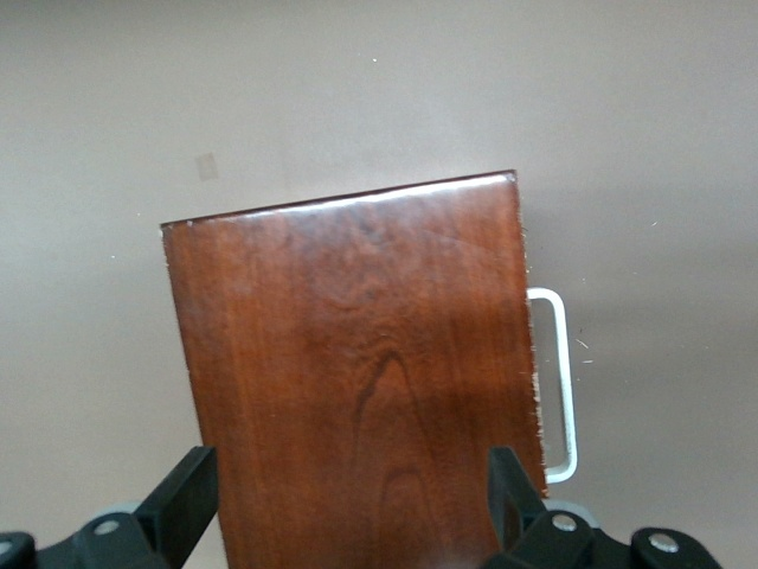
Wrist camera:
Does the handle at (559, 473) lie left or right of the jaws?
right
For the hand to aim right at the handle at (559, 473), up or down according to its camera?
down
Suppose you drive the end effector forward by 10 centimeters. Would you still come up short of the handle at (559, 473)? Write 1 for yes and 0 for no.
1
